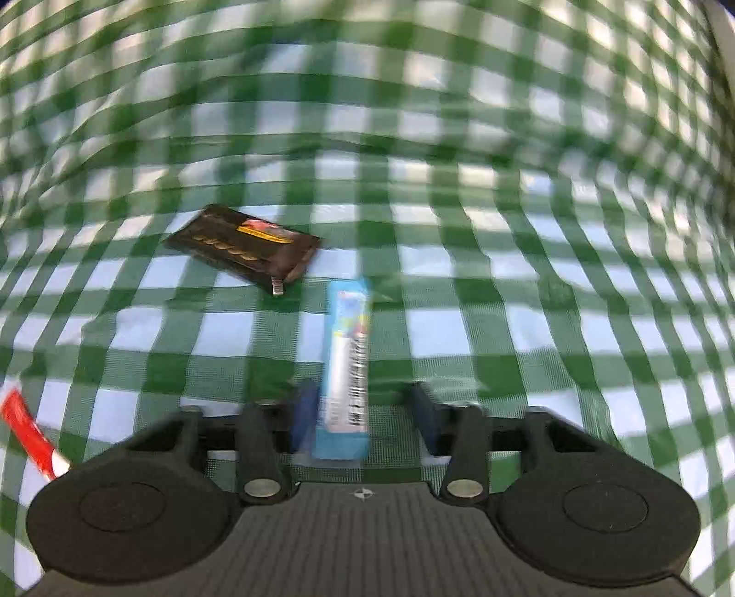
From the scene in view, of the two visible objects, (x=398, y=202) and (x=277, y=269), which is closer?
(x=277, y=269)

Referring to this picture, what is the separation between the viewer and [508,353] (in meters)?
0.17

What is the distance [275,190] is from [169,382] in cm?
17.4

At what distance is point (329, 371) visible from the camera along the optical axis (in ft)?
0.50

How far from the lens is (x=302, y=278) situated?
0.671 ft

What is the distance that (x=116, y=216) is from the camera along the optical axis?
0.25 metres

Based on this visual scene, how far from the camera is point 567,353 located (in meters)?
0.17

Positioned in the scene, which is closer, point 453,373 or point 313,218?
point 453,373

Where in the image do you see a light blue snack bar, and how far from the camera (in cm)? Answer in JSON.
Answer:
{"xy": [346, 363], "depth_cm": 15.7}

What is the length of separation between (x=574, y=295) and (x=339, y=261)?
0.530 ft

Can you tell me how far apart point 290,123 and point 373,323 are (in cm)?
19.0

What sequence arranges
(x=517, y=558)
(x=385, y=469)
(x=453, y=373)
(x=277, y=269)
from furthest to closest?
(x=277, y=269) > (x=453, y=373) > (x=385, y=469) > (x=517, y=558)

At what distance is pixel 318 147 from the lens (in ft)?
0.87

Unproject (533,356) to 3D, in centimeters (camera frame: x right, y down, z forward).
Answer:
(9.4, 2.7, 17.4)

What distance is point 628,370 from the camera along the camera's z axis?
0.544 feet

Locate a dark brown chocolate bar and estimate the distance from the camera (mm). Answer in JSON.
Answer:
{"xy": [244, 250], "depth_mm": 204}

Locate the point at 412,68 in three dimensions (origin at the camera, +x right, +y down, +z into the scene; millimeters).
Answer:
(40, -200, 236)

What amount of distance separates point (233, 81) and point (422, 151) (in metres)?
0.17

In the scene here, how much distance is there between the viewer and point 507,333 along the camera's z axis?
18.3 cm
